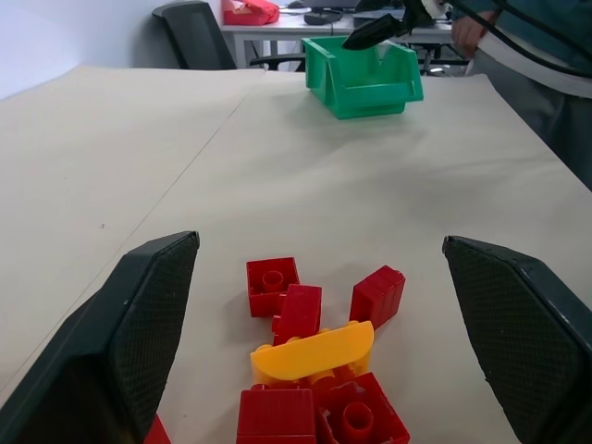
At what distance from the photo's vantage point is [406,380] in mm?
180

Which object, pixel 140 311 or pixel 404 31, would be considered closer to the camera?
pixel 140 311

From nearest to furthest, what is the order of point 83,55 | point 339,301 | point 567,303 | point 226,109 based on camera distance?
1. point 567,303
2. point 339,301
3. point 226,109
4. point 83,55

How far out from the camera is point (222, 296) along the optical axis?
231 millimetres

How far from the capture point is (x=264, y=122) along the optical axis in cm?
49.3

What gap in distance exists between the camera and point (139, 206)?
0.325 m

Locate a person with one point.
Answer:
(553, 81)

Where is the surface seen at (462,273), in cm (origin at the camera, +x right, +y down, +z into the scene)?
(4.2, 1.3, 9.3)

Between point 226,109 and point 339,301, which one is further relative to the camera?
point 226,109

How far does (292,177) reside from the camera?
361mm

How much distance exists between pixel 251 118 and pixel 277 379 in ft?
1.350

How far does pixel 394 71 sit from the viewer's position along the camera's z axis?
0.525m

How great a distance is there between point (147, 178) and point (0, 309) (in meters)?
0.174

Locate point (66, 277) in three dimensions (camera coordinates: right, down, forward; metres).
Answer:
(-0.161, 0.038, 0.253)

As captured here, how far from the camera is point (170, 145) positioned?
1.424 feet

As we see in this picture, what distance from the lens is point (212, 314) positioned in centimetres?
21.8

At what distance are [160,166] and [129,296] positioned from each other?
352 millimetres

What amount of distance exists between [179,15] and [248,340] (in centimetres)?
101.2
